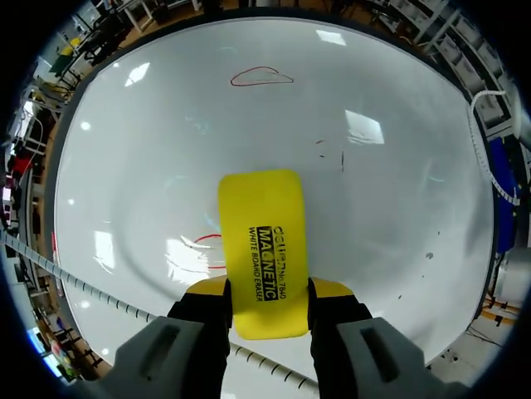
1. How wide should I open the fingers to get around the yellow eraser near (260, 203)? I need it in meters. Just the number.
0.045
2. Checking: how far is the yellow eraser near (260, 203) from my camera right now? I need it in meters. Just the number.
0.097
